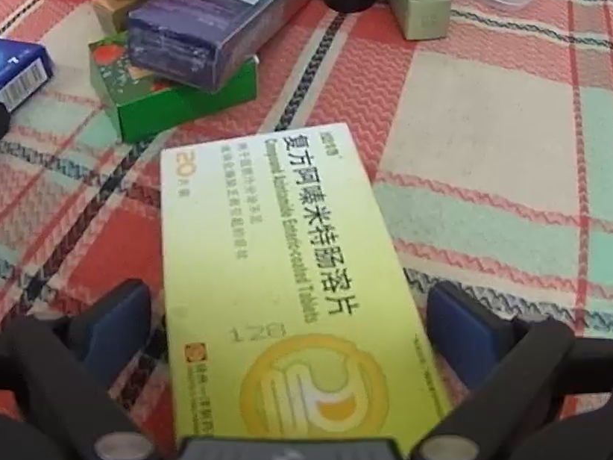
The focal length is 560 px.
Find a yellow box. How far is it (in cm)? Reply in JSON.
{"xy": [292, 305], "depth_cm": 14.0}
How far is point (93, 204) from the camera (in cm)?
19.9
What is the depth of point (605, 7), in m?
0.274
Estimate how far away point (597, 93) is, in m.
0.226
